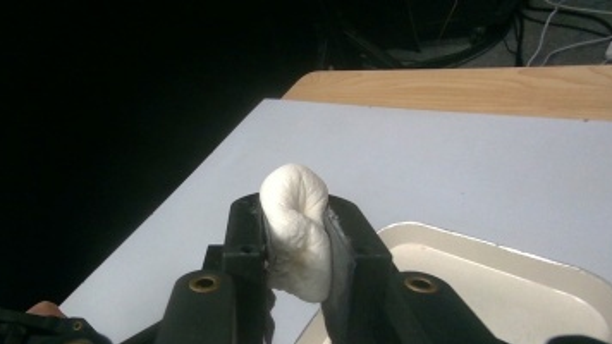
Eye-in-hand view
- What would a ruler say the marshmallow @ x=293, y=190 is, lengthwise?
[1] 42 mm
[2] 60 mm
- 1
- how far the marshmallow @ x=293, y=190 from the white tray @ x=537, y=298
[1] 118 mm
[2] 70 mm
[3] 199 mm
- 3
- Say which is nearer to the lens: the marshmallow @ x=293, y=190 or the white tray @ x=537, y=298.
[1] the marshmallow
[2] the white tray
- 1
